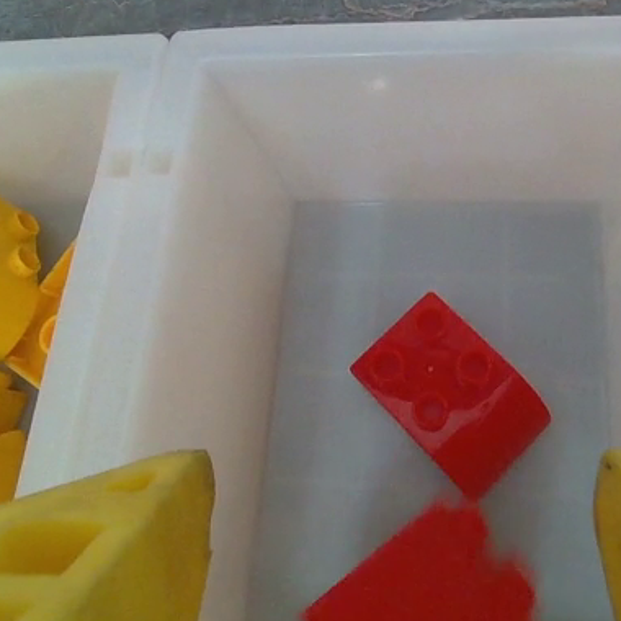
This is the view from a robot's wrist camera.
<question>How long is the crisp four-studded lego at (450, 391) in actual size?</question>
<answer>Roughly 4.7 centimeters</answer>
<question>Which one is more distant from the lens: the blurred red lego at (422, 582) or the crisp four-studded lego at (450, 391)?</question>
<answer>The crisp four-studded lego</answer>
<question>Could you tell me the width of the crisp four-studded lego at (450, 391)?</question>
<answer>Roughly 3.1 centimeters</answer>
